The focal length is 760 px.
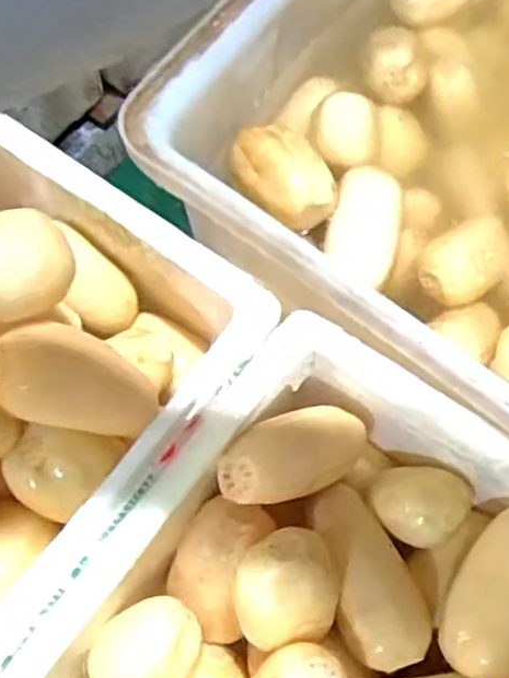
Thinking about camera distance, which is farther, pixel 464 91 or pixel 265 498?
pixel 464 91

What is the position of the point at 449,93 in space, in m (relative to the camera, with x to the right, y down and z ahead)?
(0.243, -0.299, 0.988)

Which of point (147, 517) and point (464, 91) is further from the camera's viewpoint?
point (464, 91)

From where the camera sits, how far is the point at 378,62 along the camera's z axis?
3.082ft

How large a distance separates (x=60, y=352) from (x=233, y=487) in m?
0.171

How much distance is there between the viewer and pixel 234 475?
0.606m

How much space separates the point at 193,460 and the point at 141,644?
151 mm

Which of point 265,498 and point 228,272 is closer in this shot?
point 265,498

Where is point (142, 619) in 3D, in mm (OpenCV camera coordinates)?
(-90, 225, 585)

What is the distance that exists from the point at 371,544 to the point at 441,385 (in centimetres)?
14.6

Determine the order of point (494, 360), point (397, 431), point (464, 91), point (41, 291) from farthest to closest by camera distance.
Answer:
1. point (464, 91)
2. point (494, 360)
3. point (397, 431)
4. point (41, 291)

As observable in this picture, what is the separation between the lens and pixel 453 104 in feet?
3.231

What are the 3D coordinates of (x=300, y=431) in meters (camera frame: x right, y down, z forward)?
(0.038, 0.077, 0.617)

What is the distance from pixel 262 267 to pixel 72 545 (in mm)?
337

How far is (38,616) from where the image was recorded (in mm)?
560

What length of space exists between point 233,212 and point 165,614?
0.349 meters

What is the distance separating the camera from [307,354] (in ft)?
2.144

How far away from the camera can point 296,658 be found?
1.789ft

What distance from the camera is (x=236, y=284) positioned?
2.217 ft

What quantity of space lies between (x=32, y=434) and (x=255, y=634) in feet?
0.796

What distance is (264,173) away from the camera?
822mm

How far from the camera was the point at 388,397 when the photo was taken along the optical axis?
25.11 inches

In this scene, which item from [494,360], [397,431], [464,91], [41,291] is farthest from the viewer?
[464,91]
